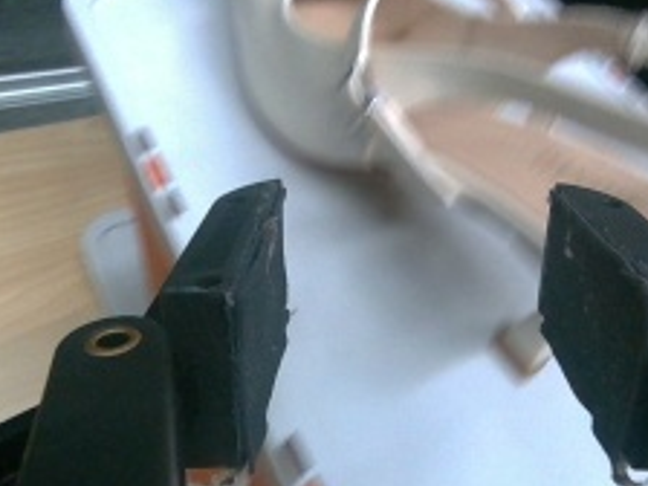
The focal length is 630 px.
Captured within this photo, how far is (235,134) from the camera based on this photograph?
212mm

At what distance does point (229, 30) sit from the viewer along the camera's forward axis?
0.788 ft

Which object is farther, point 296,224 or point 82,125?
point 82,125

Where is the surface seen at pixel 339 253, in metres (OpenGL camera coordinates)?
(0.005, -0.003, -0.198)

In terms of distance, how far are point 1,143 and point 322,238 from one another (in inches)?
11.15

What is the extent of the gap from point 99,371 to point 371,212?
0.149 meters

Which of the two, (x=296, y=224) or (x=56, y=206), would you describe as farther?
(x=56, y=206)

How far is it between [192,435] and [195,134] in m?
0.144

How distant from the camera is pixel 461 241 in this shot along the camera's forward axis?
0.695 feet

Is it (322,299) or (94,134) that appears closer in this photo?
(322,299)

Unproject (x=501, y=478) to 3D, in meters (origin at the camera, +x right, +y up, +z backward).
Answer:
(0.049, -0.064, -0.172)

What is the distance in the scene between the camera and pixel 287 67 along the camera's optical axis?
0.196 m

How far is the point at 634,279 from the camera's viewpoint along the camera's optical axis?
2.95 inches

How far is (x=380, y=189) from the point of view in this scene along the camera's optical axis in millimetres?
215

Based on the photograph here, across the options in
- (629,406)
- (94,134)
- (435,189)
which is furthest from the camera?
(94,134)

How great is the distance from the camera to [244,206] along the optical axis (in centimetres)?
9.6

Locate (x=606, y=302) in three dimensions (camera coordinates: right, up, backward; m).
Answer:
(0.038, -0.008, -0.082)

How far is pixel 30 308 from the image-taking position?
342 mm

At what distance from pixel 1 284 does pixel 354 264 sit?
0.234 m

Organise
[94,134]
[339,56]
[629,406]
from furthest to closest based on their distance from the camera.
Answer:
[94,134]
[339,56]
[629,406]

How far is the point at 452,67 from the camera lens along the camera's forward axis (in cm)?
16.8

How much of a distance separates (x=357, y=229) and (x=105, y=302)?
194 mm

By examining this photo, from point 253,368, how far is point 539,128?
136 millimetres
